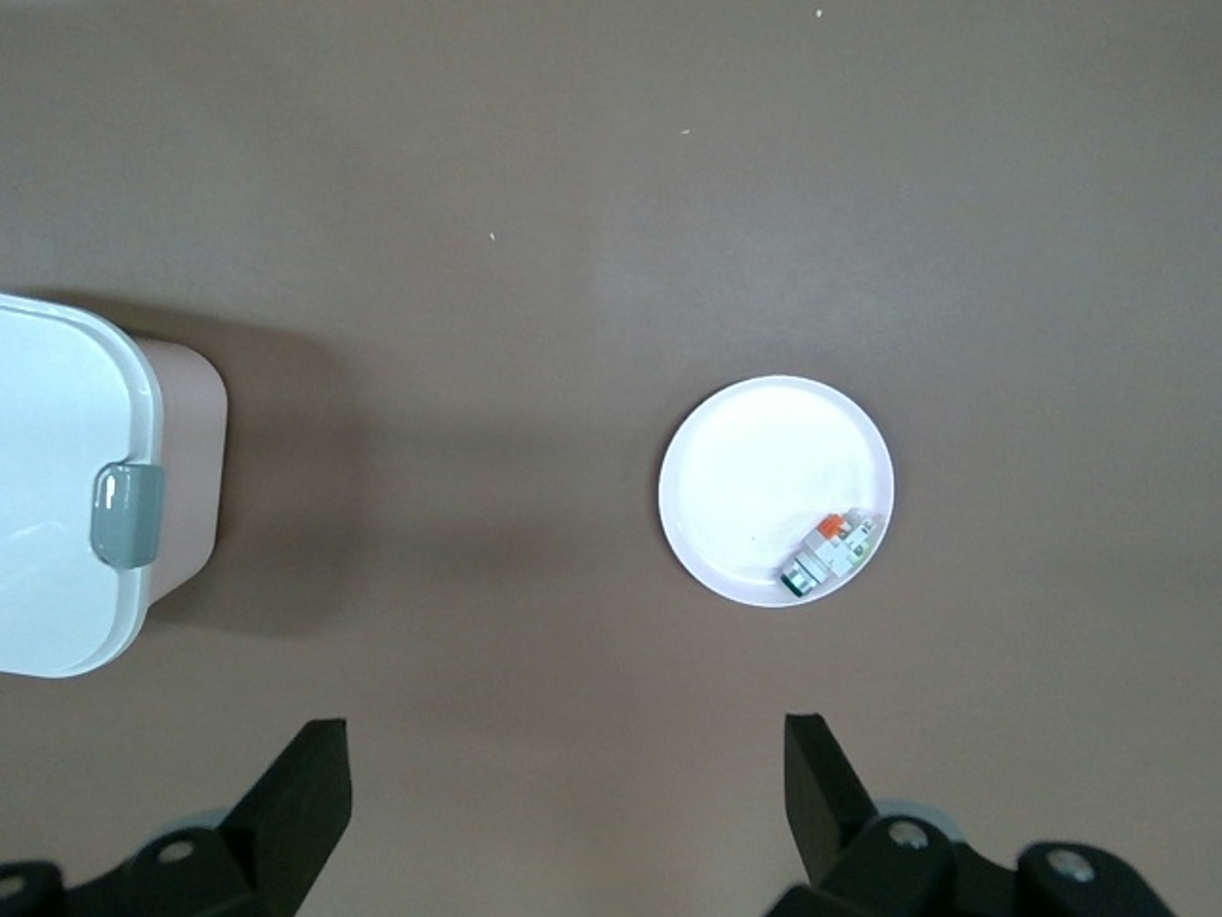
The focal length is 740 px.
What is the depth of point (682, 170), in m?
0.564
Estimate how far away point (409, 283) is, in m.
0.581
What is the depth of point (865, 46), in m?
0.548
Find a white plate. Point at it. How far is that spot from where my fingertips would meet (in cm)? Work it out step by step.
Where the fingertips would meet: pixel (566, 730), depth ≈ 16.4 cm
White plate: pixel (778, 453), depth ≈ 59.0 cm
Forward = object depth - fingertip depth = 59.0 - 16.4 = 42.6 cm
Right of the fingertips ≈ 14.1 cm
Down from the fingertips ≈ -6.6 cm
Distance = sqrt(forward^2 + right^2 + down^2) = sqrt(42.6^2 + 14.1^2 + (-6.6)^2) = 45.4 cm
